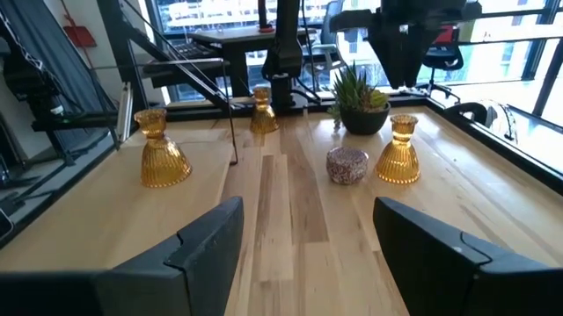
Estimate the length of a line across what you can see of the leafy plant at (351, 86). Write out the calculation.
Actual size ~ 9.1 cm
Edge pixels: (344, 68), (361, 110)
Size in the image = sqrt((361 - 344)**2 + (110 - 68)**2) = 45 px
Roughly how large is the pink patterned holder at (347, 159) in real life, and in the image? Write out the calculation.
Actual size ~ 6.0 cm
Edge pixels: (326, 165), (367, 165)
Size in the image = 367 - 326 = 41 px
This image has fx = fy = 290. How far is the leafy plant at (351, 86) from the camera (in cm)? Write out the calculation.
Depth = focal length * actual size / size in the image = 290 * 9.1 / 45 = 58.6 cm
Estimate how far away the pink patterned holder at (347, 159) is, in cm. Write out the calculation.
Depth = focal length * actual size / size in the image = 290 * 6.0 / 41 = 42.4 cm
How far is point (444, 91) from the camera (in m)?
3.434
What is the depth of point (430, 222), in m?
0.081
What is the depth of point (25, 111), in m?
2.576
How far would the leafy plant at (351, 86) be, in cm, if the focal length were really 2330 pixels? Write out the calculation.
Depth = focal length * actual size / size in the image = 2330 * 9.1 / 45 = 471.2 cm
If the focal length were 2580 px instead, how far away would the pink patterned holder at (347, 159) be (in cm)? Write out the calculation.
Depth = focal length * actual size / size in the image = 2580 * 6.0 / 41 = 377.6 cm
